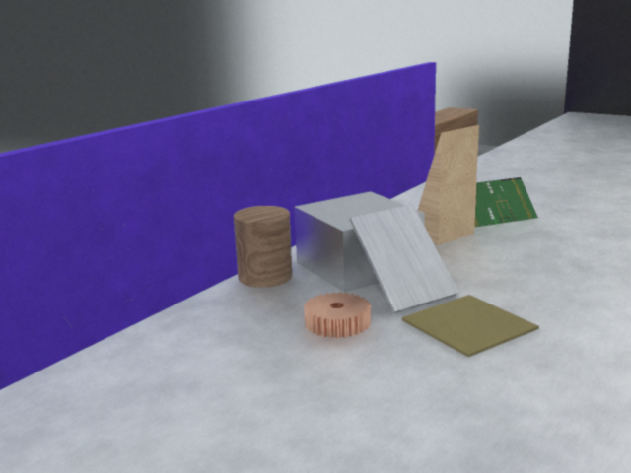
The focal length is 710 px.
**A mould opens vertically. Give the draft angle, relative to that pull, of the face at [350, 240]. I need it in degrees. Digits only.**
0

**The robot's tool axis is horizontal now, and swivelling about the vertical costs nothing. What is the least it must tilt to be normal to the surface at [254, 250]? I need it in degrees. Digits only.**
0

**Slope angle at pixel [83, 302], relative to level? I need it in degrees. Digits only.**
90

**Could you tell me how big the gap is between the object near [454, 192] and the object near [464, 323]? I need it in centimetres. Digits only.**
15

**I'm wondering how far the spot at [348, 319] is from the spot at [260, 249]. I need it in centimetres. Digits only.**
14

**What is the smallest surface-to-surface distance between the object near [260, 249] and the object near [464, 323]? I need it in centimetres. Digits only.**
15

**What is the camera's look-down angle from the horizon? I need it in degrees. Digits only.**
19

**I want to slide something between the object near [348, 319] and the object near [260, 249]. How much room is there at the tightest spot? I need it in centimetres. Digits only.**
8

